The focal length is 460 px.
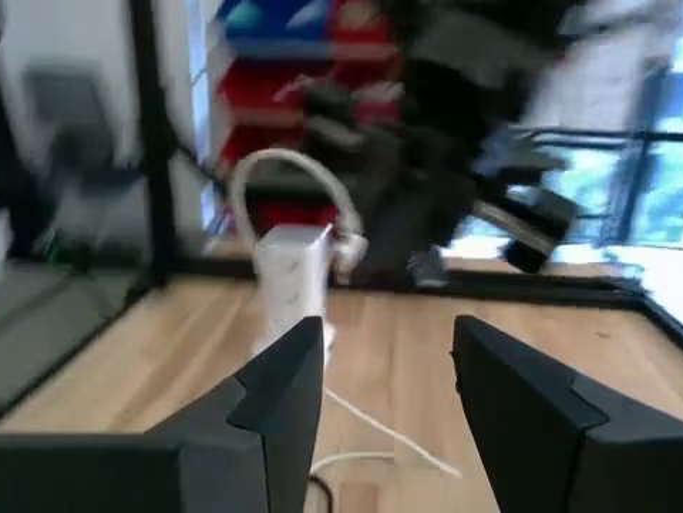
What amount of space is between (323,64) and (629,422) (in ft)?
8.257

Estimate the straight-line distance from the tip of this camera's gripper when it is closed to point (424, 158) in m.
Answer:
0.169

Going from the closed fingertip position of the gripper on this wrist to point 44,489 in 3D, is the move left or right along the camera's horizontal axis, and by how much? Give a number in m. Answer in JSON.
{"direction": "left", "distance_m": 0.035}

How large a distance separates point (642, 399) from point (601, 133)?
9.725ft

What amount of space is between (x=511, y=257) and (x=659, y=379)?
1.236 ft

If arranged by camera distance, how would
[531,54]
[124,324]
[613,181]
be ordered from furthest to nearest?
[613,181]
[124,324]
[531,54]

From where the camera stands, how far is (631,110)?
285.2 centimetres

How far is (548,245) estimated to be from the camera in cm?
25.6

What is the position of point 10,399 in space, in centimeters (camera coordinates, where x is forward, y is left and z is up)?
(44.8, 31.9, -13.8)

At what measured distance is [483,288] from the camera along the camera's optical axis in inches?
27.38

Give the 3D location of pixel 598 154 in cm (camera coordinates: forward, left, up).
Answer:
(307.0, -173.1, 68.5)

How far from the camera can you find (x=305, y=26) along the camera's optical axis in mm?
2278

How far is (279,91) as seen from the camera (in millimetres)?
2381

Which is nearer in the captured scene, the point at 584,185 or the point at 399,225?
the point at 399,225

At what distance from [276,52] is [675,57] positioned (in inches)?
96.26

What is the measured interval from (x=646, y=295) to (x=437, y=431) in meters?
0.461

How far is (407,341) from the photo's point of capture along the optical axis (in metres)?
0.576

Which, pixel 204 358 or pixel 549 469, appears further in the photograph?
pixel 204 358

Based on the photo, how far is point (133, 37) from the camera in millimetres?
606

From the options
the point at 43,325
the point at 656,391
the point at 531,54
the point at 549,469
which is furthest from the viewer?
the point at 43,325

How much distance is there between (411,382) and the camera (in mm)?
498

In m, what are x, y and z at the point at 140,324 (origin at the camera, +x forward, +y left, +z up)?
(0.593, 0.256, -0.086)

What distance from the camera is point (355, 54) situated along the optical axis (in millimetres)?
2304

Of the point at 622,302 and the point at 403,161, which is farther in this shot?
the point at 622,302

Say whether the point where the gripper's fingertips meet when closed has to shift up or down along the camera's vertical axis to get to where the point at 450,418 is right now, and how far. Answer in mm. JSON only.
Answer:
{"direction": "down", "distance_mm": 138}

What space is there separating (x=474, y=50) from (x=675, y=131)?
138.40 inches

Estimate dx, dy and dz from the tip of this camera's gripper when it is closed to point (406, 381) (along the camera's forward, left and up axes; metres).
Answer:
(0.391, -0.058, -0.116)
